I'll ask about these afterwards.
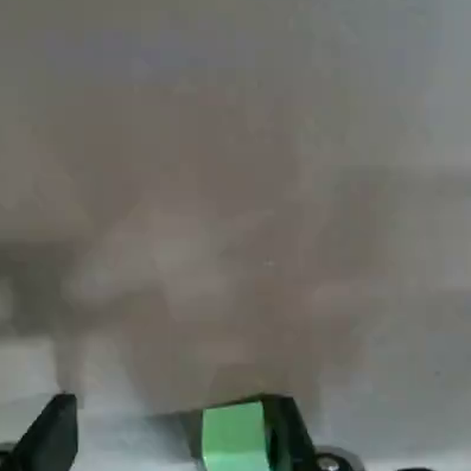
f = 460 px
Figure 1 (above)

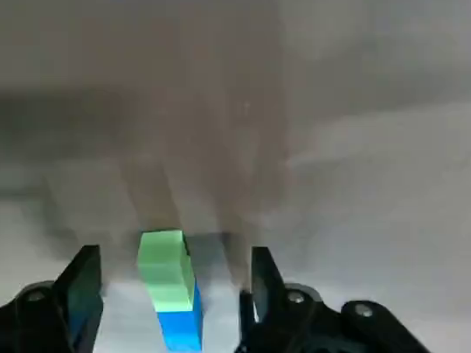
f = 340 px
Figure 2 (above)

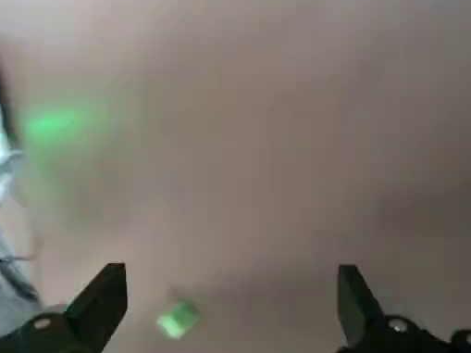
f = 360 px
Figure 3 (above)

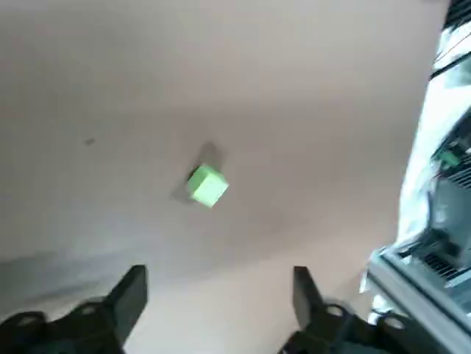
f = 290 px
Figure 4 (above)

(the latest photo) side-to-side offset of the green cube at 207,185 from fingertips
0.014 m left.
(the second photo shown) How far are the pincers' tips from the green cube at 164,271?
0.010 m.
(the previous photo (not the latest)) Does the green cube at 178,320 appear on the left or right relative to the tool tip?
Left.
